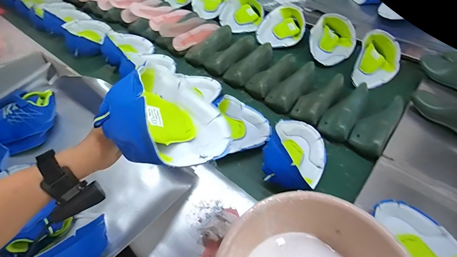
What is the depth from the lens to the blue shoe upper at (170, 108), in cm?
41.1
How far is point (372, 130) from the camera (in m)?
0.669
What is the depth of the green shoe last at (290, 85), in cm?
84.9
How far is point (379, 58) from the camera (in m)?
0.808
